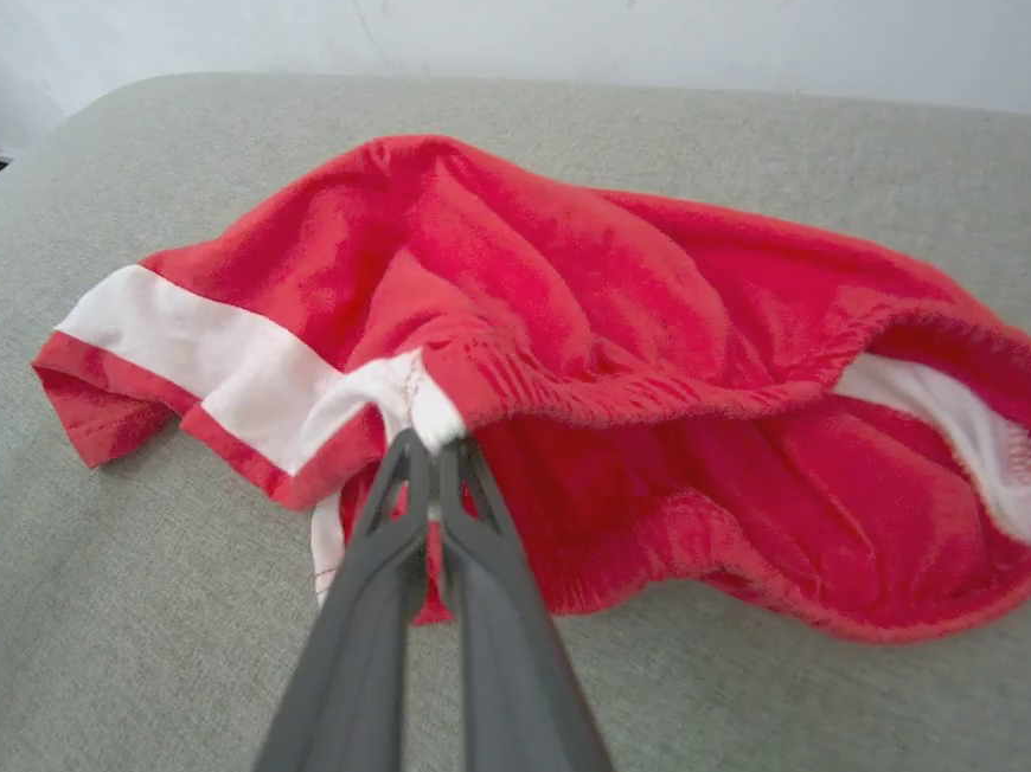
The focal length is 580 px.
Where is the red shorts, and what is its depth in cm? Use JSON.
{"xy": [606, 303], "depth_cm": 16.6}
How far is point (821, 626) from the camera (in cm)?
13.0
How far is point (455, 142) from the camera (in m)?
0.191
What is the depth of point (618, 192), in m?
0.192
